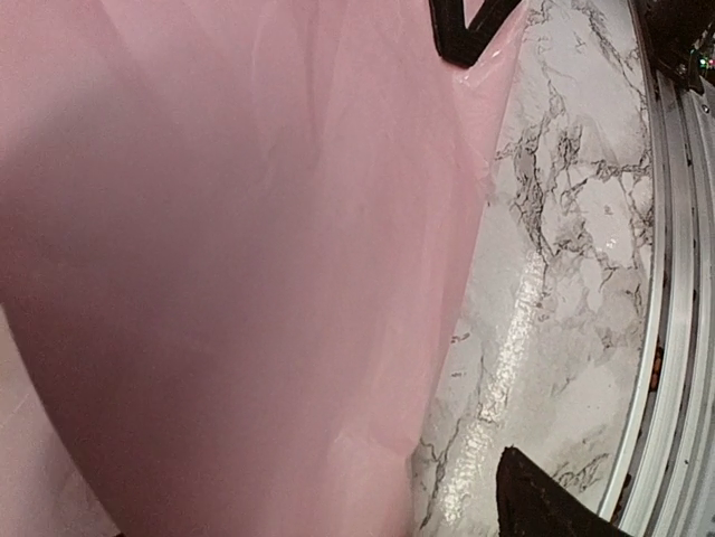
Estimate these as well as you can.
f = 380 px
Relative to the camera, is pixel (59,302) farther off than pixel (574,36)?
No
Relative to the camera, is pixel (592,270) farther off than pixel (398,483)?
Yes
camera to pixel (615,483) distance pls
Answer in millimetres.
133
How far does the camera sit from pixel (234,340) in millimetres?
134
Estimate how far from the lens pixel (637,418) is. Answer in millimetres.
144
